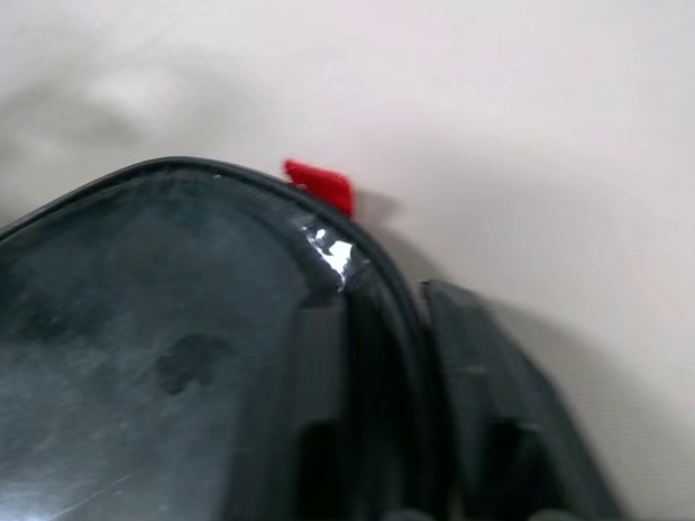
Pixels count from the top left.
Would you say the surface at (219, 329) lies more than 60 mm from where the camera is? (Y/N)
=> Y
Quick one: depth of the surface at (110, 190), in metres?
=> 0.136 m
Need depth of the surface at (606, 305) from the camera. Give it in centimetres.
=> 11.0 cm
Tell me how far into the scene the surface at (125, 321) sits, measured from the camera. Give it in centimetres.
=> 11.1 cm
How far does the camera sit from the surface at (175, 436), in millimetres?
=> 93 mm
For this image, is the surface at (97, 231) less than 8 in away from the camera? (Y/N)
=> Y
